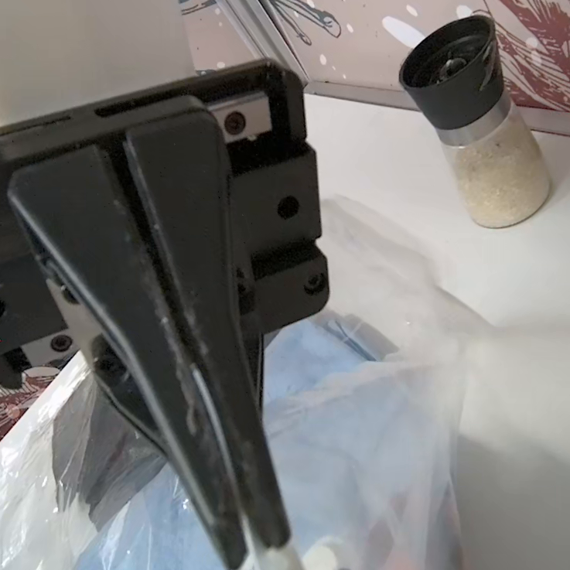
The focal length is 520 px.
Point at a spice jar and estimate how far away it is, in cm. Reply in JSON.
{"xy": [451, 79], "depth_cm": 31.1}
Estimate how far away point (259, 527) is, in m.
0.083
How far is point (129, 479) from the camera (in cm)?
44.9
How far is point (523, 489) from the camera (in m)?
0.286
